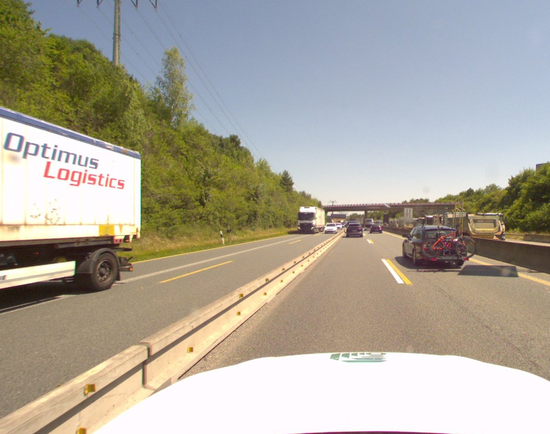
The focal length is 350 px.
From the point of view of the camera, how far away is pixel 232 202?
3750 cm

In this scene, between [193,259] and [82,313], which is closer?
[82,313]

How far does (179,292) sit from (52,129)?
13.1 feet

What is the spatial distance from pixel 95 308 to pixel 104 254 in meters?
2.84

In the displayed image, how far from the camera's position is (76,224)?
8.32 m

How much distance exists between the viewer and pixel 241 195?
44.7m

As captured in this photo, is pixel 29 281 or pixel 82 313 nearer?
pixel 82 313

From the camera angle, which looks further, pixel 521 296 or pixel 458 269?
pixel 458 269

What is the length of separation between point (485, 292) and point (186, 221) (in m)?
24.6

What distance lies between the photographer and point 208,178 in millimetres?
32785

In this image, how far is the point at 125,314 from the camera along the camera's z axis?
6.59m

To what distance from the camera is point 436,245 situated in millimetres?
9753

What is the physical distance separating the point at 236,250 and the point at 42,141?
14.3 meters

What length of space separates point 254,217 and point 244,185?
712cm

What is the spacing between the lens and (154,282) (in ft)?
33.1

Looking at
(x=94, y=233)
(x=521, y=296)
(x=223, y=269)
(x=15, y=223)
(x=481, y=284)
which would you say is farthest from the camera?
(x=223, y=269)

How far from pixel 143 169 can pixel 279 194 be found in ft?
218

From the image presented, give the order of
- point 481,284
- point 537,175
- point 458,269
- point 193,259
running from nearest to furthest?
point 481,284
point 458,269
point 193,259
point 537,175

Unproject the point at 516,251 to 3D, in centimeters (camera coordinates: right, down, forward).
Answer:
(902, 128, 1128)

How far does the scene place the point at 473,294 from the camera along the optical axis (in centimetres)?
651

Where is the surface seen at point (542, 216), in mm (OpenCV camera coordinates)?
(38893, -51, 43117)

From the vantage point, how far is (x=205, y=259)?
16140 mm

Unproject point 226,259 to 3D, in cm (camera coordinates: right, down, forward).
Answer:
(-188, 185, 1580)
